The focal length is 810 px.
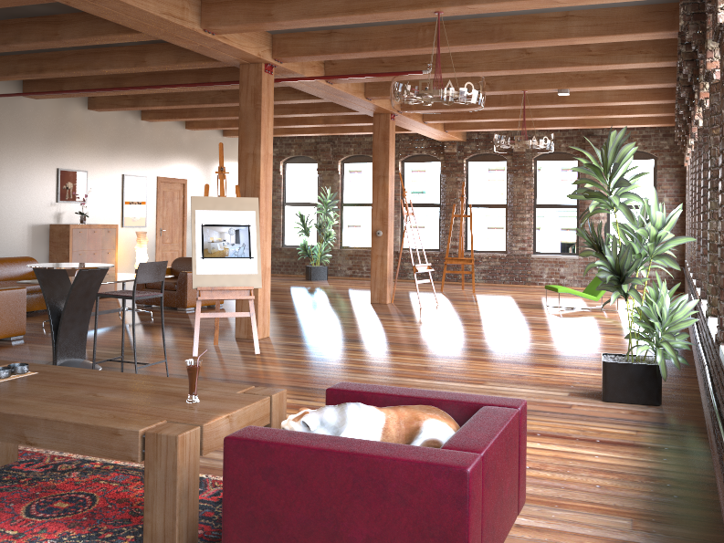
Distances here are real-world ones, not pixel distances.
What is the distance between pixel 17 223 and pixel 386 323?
5.80 m

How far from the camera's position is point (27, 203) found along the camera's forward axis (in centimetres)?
1214

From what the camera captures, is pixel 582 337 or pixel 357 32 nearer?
pixel 357 32

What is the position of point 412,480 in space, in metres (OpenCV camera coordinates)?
(0.16, 0.65, 2.58)

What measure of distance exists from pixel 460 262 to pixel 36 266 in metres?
9.98

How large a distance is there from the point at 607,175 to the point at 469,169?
11518mm

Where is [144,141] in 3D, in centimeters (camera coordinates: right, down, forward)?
(-403, -240, 1478)

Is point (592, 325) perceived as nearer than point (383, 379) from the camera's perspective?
No

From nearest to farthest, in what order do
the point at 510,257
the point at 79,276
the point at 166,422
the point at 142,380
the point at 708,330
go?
the point at 166,422
the point at 142,380
the point at 708,330
the point at 79,276
the point at 510,257

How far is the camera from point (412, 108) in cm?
713

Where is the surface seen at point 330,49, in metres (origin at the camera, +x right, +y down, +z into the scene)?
(-0.34, -2.38, 8.53)

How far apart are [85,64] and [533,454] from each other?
746 cm

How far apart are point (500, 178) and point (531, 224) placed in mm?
1199

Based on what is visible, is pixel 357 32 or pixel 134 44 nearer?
pixel 357 32

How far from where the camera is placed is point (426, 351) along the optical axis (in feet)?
27.7

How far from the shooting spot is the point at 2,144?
38.0ft

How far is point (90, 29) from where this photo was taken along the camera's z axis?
25.7 ft

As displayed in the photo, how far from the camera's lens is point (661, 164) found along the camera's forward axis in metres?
16.0

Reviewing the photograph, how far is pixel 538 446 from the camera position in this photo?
4981mm

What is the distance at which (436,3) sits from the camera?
660 cm

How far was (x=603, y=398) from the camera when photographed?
6.25 meters

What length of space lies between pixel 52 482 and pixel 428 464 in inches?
92.6

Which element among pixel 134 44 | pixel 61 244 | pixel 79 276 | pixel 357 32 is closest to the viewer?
pixel 79 276
